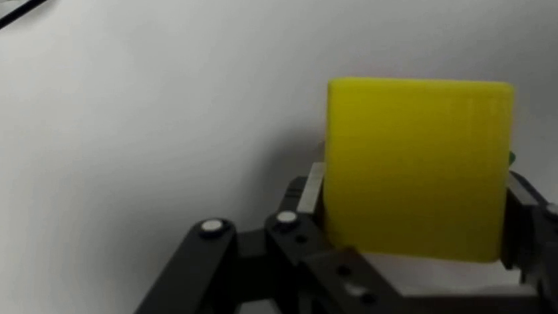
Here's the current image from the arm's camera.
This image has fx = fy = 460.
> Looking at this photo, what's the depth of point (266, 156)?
roughly 29cm
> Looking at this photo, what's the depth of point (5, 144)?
roughly 32cm
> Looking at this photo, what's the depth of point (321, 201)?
roughly 15cm
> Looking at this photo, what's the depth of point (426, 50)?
roughly 26cm
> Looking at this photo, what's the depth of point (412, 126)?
roughly 13cm
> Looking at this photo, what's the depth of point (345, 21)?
roughly 27cm
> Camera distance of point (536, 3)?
roughly 25cm
